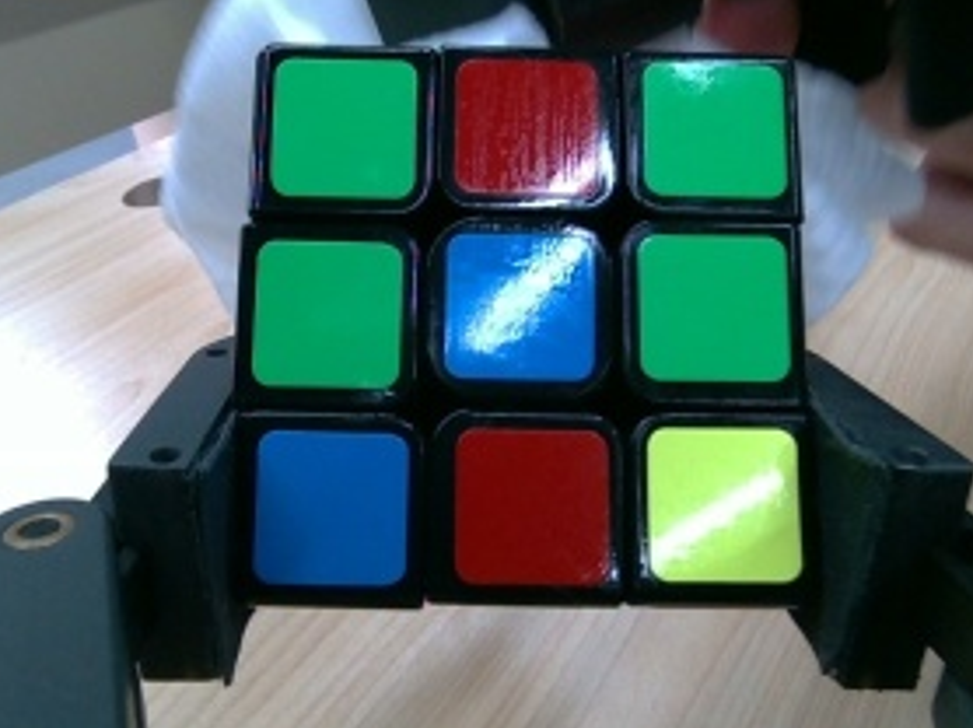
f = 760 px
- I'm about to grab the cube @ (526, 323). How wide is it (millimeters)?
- Roughly 61 mm.
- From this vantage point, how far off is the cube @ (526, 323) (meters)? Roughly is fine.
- I'd say 0.08 m.
